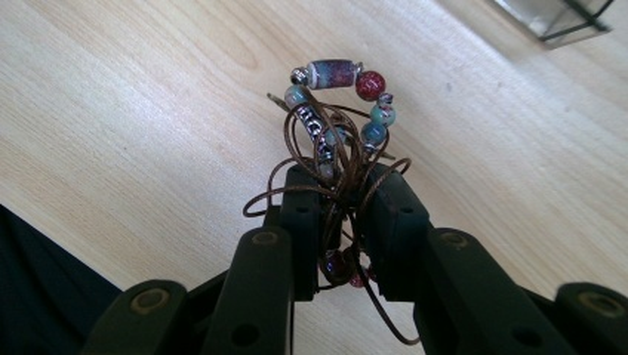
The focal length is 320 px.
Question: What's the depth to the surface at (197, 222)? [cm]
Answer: 16.2 cm

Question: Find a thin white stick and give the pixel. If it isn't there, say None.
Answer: None

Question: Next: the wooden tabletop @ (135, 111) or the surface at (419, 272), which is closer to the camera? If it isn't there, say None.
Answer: The surface at (419, 272)

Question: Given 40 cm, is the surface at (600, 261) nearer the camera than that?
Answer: Yes

